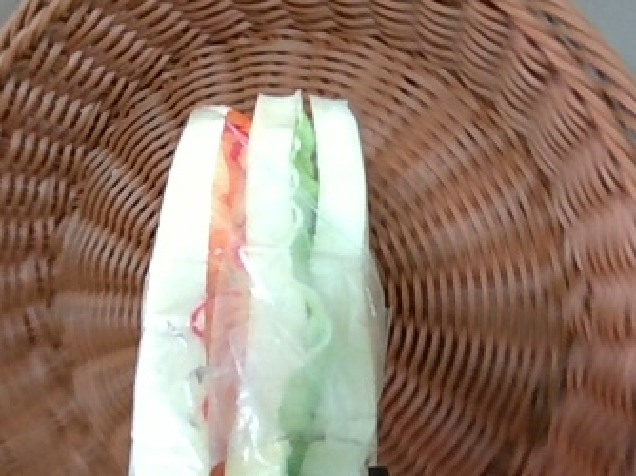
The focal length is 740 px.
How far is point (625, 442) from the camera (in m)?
0.231
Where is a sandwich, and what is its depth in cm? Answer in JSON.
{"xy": [261, 307], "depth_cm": 14.7}
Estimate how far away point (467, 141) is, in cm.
27.6
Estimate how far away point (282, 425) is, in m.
0.132
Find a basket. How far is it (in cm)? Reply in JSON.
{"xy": [537, 246], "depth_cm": 27.0}
